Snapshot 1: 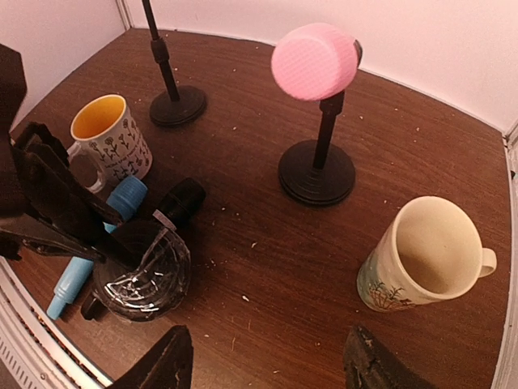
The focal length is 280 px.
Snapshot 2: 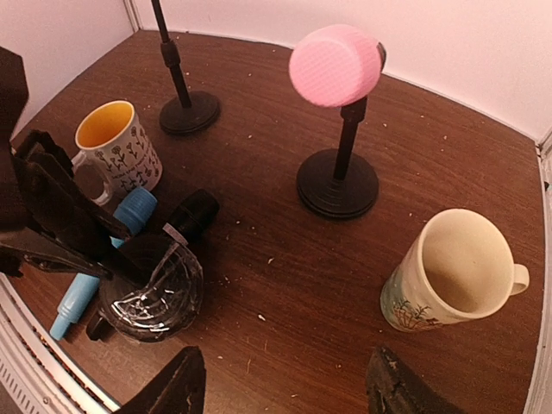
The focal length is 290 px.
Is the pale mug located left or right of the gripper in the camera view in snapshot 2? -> left
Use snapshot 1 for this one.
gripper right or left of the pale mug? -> right
